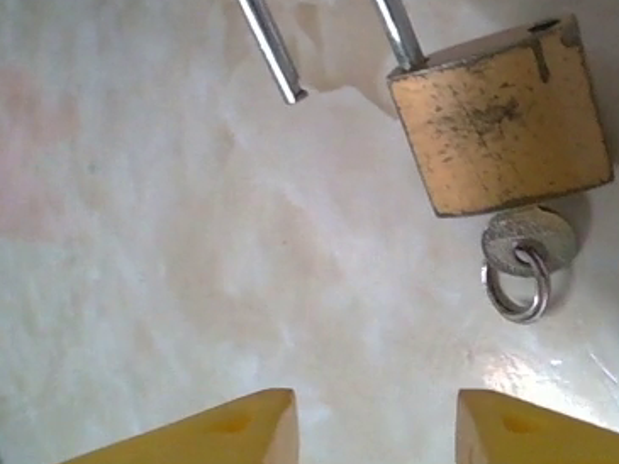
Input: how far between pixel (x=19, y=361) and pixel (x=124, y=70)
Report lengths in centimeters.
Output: 18.6
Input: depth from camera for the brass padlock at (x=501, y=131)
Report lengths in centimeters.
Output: 9.7
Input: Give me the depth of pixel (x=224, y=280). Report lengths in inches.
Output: 7.8
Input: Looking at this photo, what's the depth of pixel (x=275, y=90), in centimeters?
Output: 17.5
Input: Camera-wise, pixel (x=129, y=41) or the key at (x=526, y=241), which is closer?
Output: key at (x=526, y=241)
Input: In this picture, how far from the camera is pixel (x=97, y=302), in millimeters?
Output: 275
